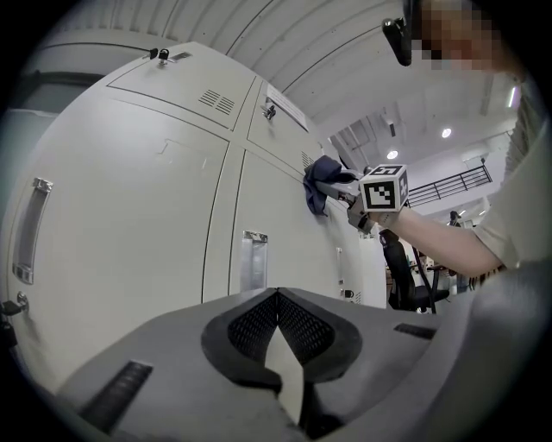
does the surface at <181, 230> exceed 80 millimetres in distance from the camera Yes.
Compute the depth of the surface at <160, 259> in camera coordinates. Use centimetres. About 10.4 centimetres.
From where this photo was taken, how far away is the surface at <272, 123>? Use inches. About 11.9 inches.
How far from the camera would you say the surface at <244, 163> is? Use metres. About 0.208 metres.
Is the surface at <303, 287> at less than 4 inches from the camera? No.
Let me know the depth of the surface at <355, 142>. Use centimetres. About 327.9 centimetres.
